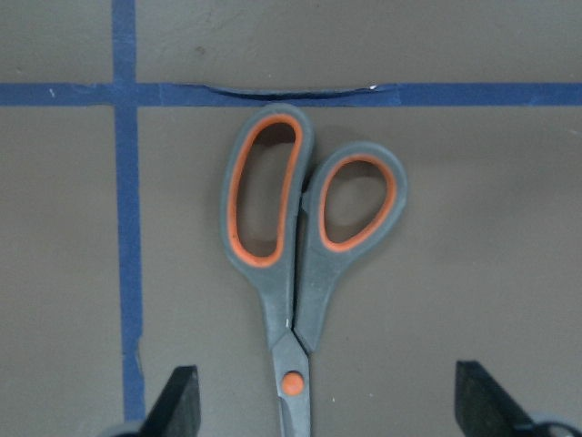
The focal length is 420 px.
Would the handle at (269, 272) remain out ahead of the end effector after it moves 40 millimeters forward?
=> No
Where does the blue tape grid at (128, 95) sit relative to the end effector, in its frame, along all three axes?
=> Left by 83 millimeters, up by 109 millimeters, forward by 32 millimeters
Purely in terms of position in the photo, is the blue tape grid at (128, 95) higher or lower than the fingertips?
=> Higher
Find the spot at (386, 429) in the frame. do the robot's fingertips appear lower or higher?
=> Higher
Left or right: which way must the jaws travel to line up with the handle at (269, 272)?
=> Left
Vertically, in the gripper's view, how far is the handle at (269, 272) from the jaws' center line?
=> Up by 33 millimeters
